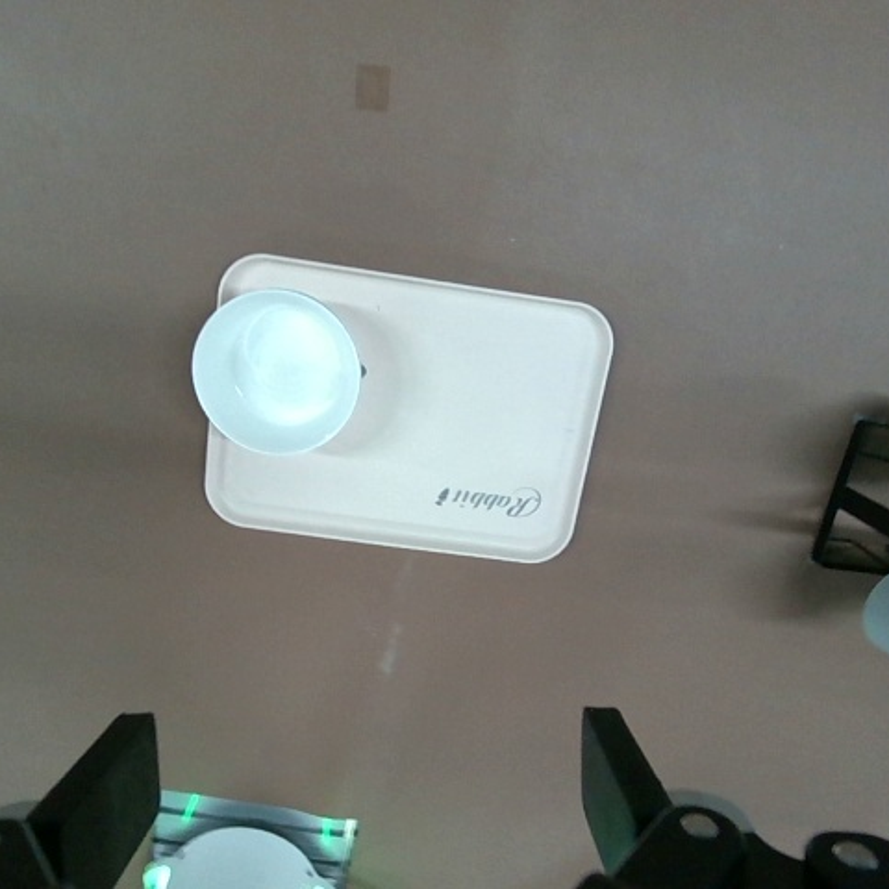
Question: How does the arm need to move the fingertips, in the gripper frame, to reach the white bowl-like cup at pixel 275,362?
Answer: Travel 10.0 centimeters left, 9.7 centimeters up and 39.4 centimeters forward.

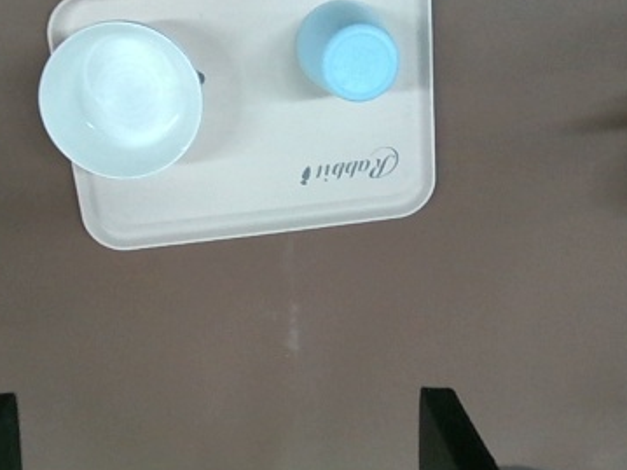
Question: How does the arm need to move the fingertips, in the gripper frame, to reach the light blue cup at pixel 348,53?
Answer: Travel 6.7 centimeters right, 10.0 centimeters up and 31.9 centimeters forward.

